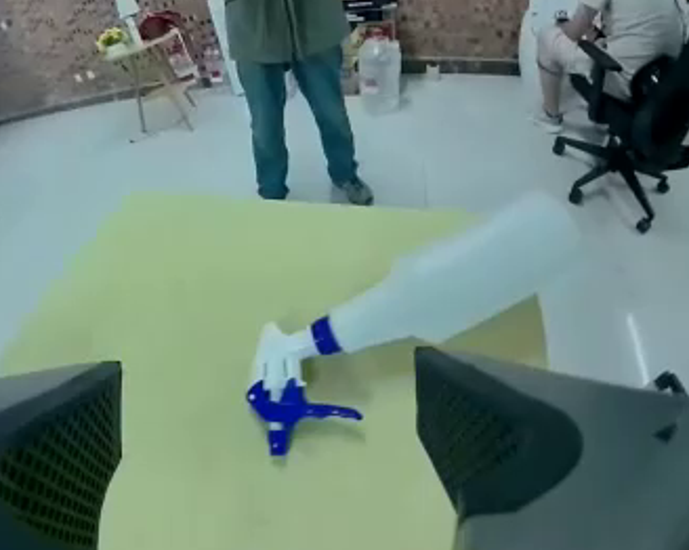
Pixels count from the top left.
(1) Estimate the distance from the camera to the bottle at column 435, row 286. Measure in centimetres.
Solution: ~23.7 cm.
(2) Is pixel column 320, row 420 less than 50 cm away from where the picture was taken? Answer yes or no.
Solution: Yes.
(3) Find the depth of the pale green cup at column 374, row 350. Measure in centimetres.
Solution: This photo doesn't show any pale green cup.
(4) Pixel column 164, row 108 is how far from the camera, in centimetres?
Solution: ~223.8 cm.
